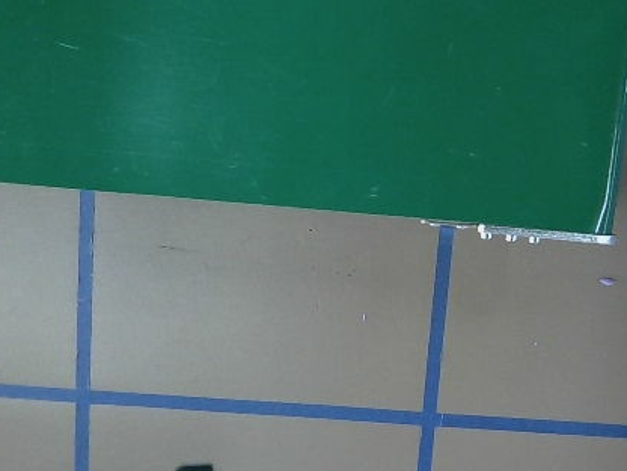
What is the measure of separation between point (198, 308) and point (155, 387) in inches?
2.56

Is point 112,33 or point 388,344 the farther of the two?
point 388,344

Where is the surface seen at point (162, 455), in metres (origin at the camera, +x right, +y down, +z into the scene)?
(-0.107, 0.157, 0.514)

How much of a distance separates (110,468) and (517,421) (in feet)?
0.962

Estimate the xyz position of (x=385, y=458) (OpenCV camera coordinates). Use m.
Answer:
(0.052, 0.159, 0.502)

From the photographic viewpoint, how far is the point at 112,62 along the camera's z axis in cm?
39.9

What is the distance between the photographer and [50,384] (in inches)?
20.10

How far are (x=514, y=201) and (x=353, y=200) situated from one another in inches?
3.64

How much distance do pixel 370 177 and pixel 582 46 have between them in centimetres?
14.0

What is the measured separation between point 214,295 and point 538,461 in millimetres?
259

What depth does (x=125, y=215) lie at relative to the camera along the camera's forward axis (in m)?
0.485

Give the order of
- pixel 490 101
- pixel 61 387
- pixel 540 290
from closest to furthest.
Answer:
pixel 490 101 → pixel 540 290 → pixel 61 387

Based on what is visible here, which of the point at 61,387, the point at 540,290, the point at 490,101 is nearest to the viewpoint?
the point at 490,101

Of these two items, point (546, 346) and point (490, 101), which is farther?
point (546, 346)

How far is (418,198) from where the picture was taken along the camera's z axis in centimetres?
39.4

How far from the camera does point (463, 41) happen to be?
0.381 metres

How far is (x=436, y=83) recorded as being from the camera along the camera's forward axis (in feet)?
1.267

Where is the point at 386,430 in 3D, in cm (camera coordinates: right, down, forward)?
(5.2, 13.9, 49.8)

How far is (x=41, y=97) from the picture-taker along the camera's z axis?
15.93 inches

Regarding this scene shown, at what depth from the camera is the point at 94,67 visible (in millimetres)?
400

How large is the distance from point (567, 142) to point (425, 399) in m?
0.210

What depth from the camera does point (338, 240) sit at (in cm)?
47.7

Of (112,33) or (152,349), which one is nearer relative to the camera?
(112,33)
